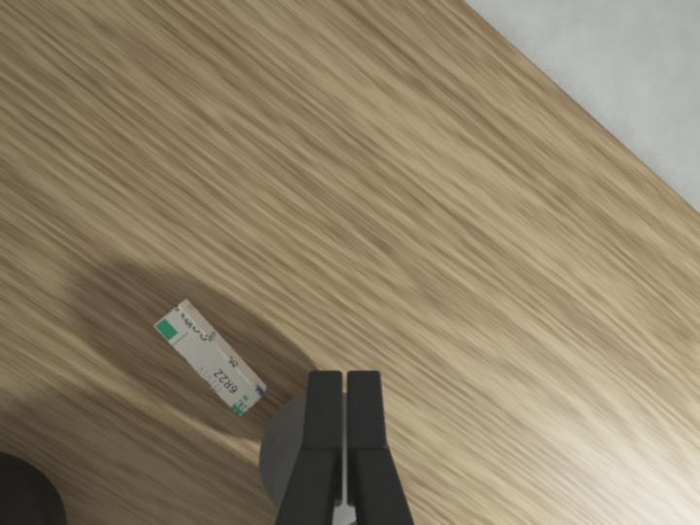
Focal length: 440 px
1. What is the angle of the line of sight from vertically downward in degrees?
9
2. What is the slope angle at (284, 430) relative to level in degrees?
64
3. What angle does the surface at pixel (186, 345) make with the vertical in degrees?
90
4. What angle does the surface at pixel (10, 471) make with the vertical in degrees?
18
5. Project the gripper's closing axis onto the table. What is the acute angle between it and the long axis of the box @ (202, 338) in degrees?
51
